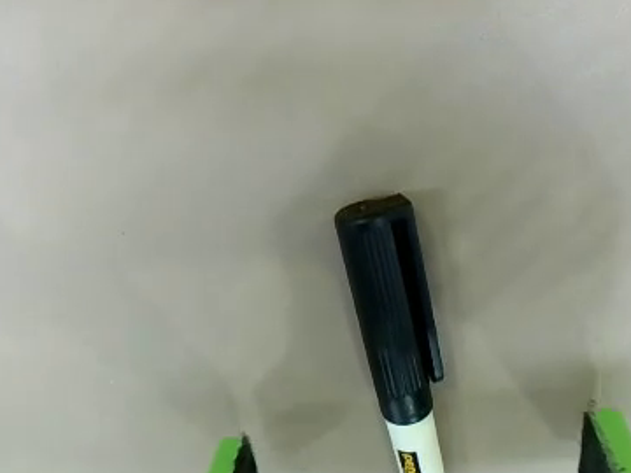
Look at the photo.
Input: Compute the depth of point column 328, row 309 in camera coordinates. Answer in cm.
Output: 14.1 cm
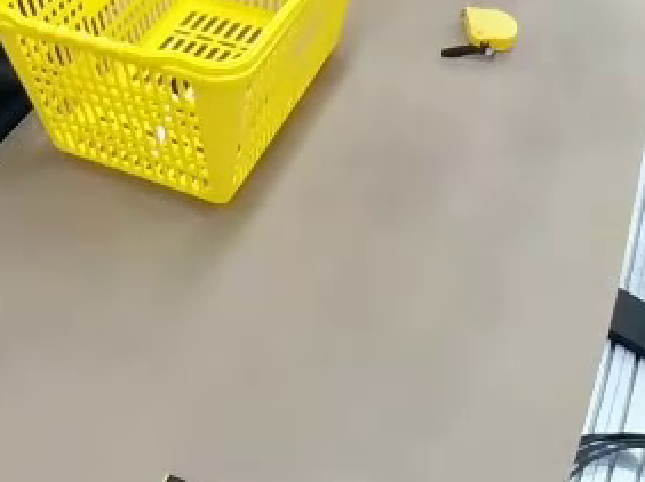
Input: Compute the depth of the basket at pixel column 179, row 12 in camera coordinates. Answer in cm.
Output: 90.6 cm
